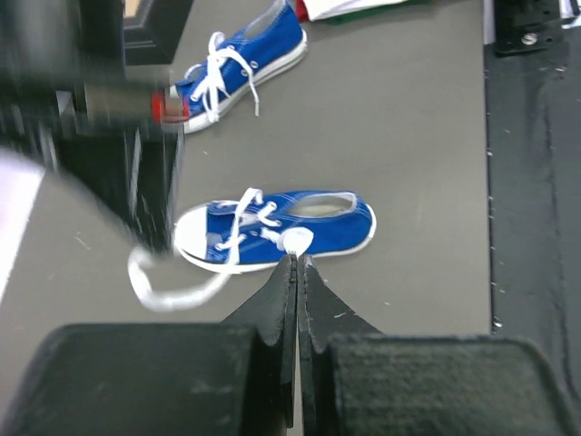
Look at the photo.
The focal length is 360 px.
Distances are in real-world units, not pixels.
Q1. Straight-line distance, the spot at (179, 64) to the spot at (136, 122)? Tell me briefly.
A1. 49.8 cm

Q2. camera to the spot at (403, 321) distance pls
Answer in a sentence.
A2. The depth is 37.9 cm.

Q3. How far off is the spot at (17, 61) from whoever took this picture? Tell me briefly.
A3. About 13.9 cm from the camera.

Q4. From the camera, how far is the spot at (179, 64)? Tell me briefly.
A4. Roughly 60.2 cm.

Q5. How much distance lies between the spot at (192, 307) and the spot at (403, 321), point to point? Tell me briefly.
A5. About 26.1 cm apart.

Q6. Guess how far the spot at (192, 307) is from the lens. Tell me briefly.
A6. Maybe 45.8 cm.

Q7. Judging from the image, how far is the spot at (163, 303) from the spot at (86, 265)? Tell me briefly.
A7. Estimated: 15.9 cm.

